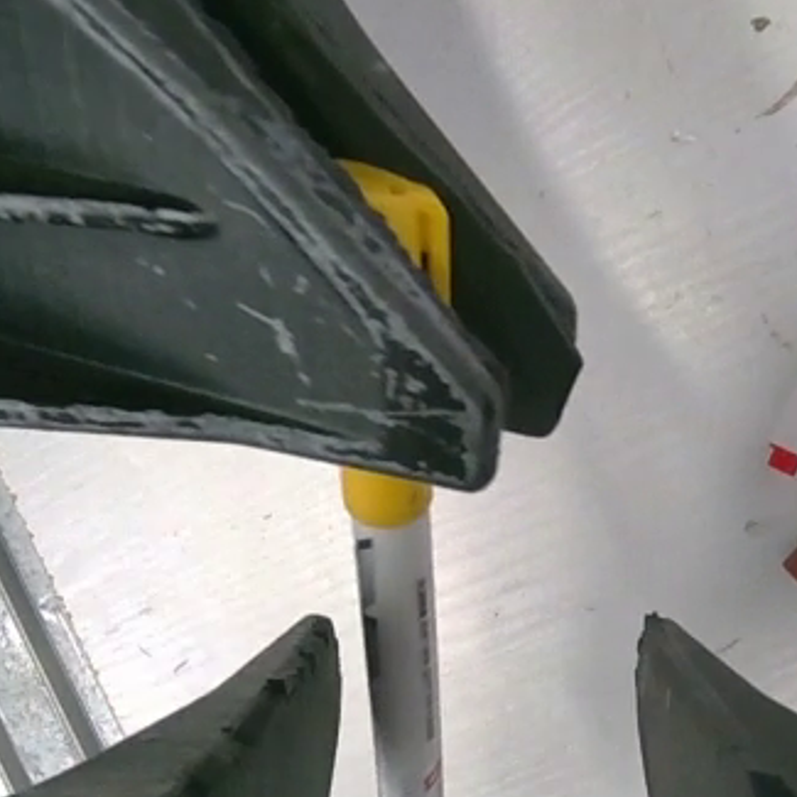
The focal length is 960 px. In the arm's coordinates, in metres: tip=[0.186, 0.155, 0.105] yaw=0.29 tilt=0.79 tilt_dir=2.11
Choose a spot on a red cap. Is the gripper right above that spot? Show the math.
Red cap: at (781, 459)
Going straight down, the gripper lands at: (489, 639)
Gap right in the image: about 0.047 m
Gap up in the image: about 0.025 m
Image right, in the arm's axes = (cos(yaw), sin(yaw)) = (cos(0.29), sin(0.29)) = (0.958, 0.286)
Image up, in the arm's axes = (-sin(yaw), cos(yaw)) = (-0.286, 0.958)
Move = gap right * image right + gap up * image up = 0.047 * (0.958, 0.286) + 0.025 * (-0.286, 0.958) = (0.038, 0.037) m
New position = tip + move = (0.186, 0.155) + (0.038, 0.037) = (0.224, 0.192) m
Distance to move = sqrt(0.038^2 + 0.037^2) = 0.053 m
Lined up (within 0.02 m)? 0.053 >= 0.02, so no
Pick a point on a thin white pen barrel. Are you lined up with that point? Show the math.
Thin white pen barrel: at (393, 557)
Going straight down, the gripper lands at: (489, 639)
Gap right in the image: about -0.003 m
Gap up in the image: about 0.018 m
Image right, in the arm's axes = (cos(yaw), sin(yaw)) = (cos(0.29), sin(0.29)) = (0.958, 0.286)
Image up, in the arm's axes = (-sin(yaw), cos(yaw)) = (-0.286, 0.958)
Move = gap right * image right + gap up * image up = -0.003 * (0.958, 0.286) + 0.018 * (-0.286, 0.958) = (-0.008, 0.016) m
New position = tip + move = (0.186, 0.155) + (-0.008, 0.016) = (0.178, 0.171) m
Distance to move = sqrt((-0.008)^2 + 0.016^2) = 0.018 m
Lined up (within 0.02 m)? 0.018 < 0.02, so yes
